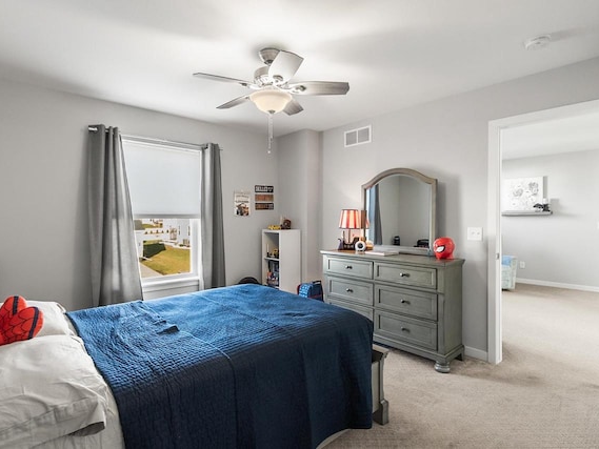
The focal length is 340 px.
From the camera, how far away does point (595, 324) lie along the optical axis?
4.05 m

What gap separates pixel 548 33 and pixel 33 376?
3201mm

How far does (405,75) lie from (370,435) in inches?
105

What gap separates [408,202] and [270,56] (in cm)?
206

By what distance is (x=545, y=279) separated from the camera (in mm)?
6348

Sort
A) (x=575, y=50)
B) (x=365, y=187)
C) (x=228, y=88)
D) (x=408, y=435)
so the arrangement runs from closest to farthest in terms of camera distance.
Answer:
(x=408, y=435)
(x=575, y=50)
(x=228, y=88)
(x=365, y=187)

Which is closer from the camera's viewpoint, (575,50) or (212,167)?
(575,50)

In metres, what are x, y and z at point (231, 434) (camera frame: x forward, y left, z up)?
(1.42, 0.29, -0.89)

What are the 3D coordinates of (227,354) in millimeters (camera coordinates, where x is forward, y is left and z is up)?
(1521, 322, -587)

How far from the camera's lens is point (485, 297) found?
10.1 feet

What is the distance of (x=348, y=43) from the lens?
230cm

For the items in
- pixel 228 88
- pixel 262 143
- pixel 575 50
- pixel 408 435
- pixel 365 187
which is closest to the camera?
pixel 408 435

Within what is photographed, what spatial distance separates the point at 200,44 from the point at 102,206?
6.22 feet

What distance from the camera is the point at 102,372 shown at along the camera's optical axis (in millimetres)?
1342

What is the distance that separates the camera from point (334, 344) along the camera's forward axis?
74.0 inches

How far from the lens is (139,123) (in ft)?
11.9

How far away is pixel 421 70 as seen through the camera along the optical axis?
2.73 meters

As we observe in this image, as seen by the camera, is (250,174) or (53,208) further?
(250,174)

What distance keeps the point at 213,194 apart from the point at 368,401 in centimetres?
292

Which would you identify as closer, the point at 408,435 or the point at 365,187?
the point at 408,435

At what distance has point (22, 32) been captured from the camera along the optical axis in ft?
7.01

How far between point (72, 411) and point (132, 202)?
9.51ft

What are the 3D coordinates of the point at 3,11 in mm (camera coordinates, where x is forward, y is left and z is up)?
(1925, 1688, 1220)
